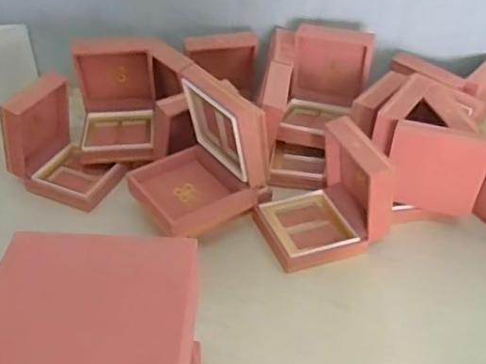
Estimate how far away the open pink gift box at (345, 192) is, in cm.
54.8
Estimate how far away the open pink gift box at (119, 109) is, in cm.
64.2
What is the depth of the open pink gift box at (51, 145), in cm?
61.4
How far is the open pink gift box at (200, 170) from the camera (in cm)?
51.5
